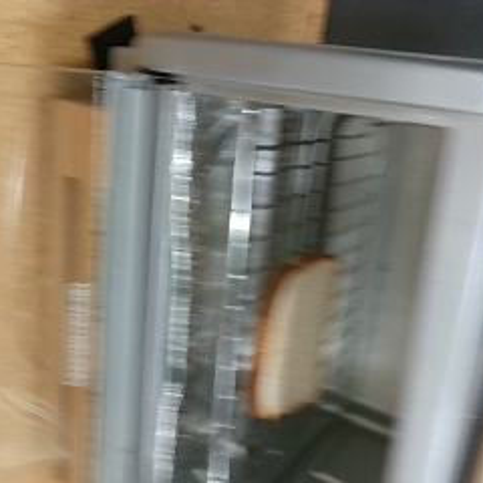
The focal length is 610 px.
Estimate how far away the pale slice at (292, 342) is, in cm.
37.5
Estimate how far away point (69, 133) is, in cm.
36.2
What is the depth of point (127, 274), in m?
0.354
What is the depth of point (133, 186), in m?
0.338
